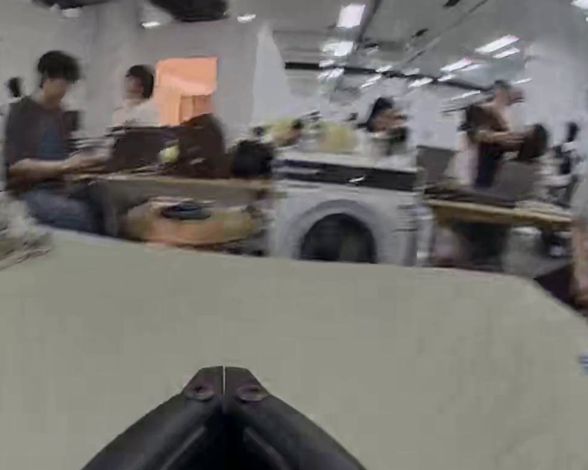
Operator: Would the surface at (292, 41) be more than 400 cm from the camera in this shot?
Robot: Yes.
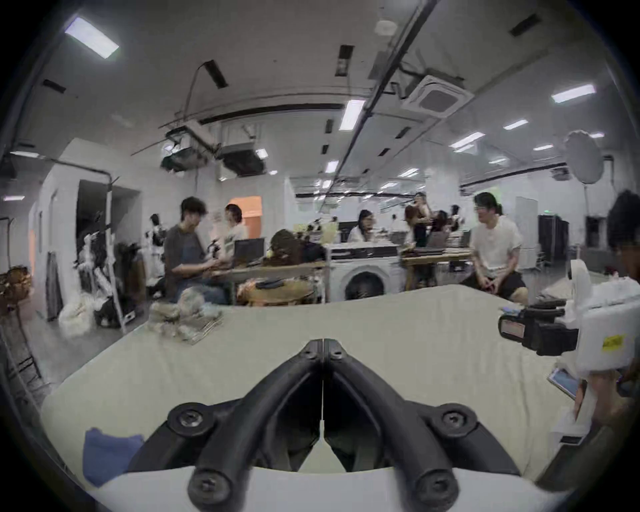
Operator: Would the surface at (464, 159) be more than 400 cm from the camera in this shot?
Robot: Yes.
